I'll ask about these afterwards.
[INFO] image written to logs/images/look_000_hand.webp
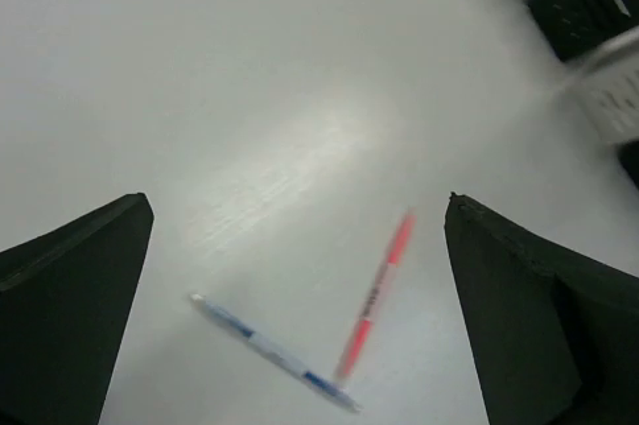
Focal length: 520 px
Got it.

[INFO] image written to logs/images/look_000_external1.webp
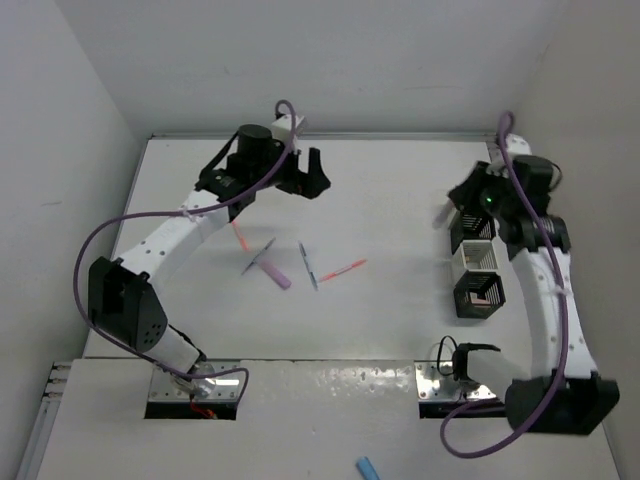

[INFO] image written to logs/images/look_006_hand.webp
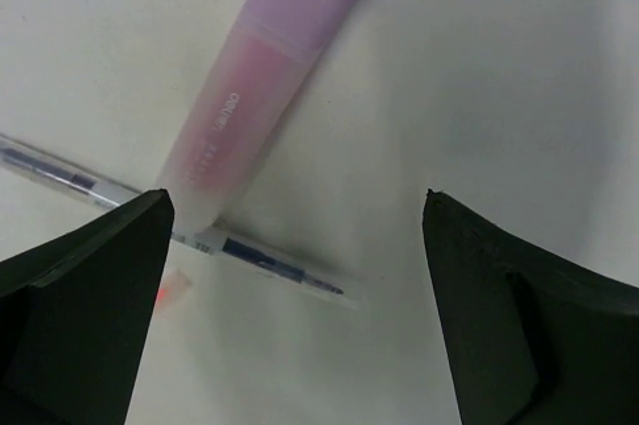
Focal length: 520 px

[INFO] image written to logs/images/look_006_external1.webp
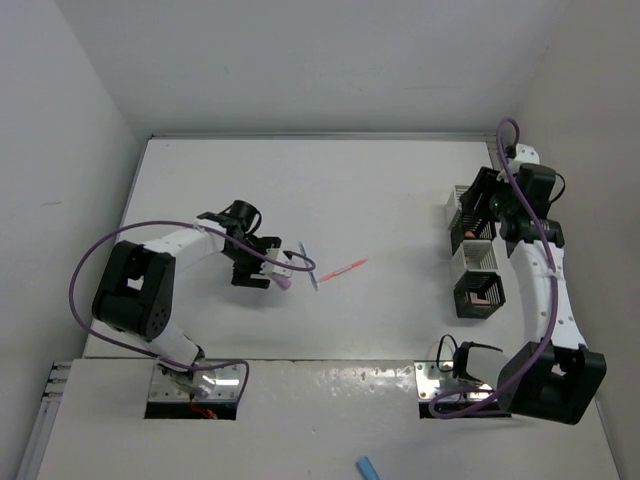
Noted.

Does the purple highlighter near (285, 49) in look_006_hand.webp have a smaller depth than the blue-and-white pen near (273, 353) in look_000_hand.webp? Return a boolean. true
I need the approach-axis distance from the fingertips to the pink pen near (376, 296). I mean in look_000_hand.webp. 8.9 cm
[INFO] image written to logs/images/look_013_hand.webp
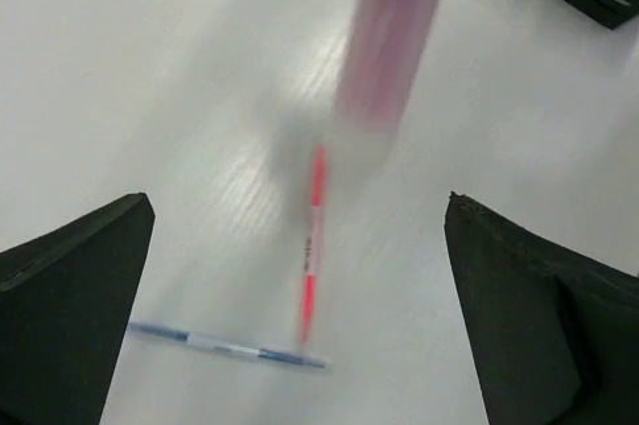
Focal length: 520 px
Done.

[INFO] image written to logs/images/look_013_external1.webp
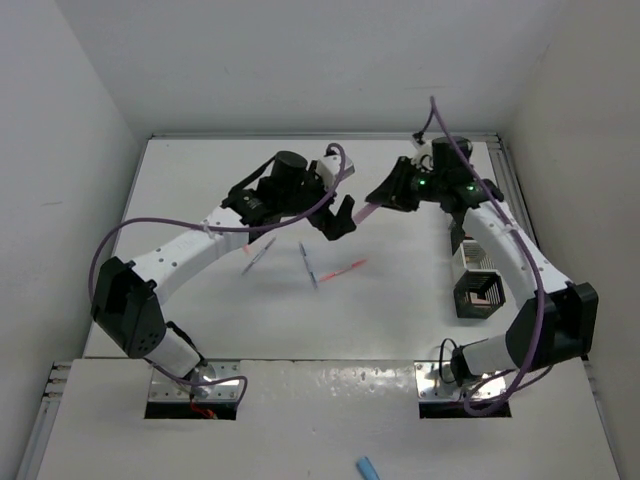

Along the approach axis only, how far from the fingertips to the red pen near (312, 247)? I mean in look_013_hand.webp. 9.7 cm
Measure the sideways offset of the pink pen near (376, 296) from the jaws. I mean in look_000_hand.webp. right by 5.6 cm
